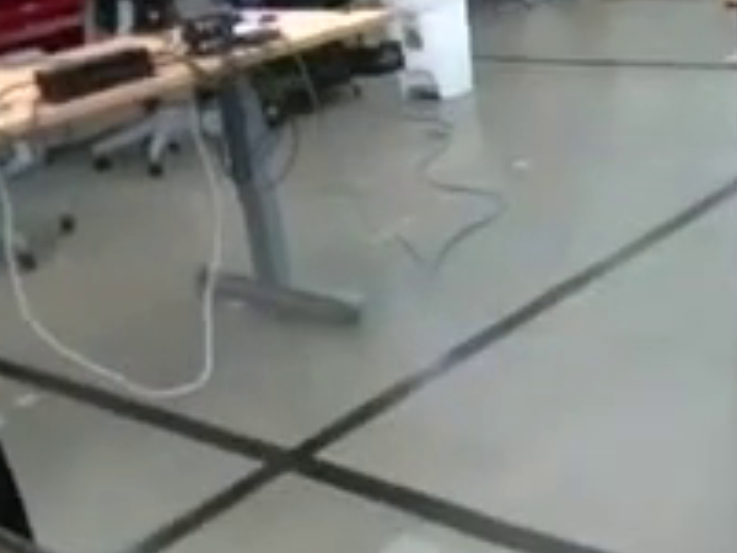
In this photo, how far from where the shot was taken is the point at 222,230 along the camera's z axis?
4271mm

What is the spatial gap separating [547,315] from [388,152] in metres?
1.833

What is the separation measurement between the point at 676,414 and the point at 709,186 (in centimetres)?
156.4

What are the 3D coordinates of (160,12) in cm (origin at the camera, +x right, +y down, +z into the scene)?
(-57.6, -73.6, 356.6)

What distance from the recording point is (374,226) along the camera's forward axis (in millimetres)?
4055

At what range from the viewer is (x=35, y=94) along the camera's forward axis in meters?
2.778

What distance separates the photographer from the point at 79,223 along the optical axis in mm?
4681

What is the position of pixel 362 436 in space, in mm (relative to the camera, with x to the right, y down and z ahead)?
(-8, 365, 2702)

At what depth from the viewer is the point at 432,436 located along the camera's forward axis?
264.3cm

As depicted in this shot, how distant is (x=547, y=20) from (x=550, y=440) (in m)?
4.351

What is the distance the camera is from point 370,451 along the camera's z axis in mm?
2620

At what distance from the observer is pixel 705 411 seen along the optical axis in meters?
2.533

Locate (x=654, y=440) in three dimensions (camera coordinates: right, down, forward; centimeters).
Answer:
(60.3, 34.5, 245.3)

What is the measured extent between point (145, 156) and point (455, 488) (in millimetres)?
3395

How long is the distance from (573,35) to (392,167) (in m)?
1.915

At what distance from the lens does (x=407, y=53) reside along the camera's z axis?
211.14 inches

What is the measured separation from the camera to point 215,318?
3.525m

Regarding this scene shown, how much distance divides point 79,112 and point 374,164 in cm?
214.3
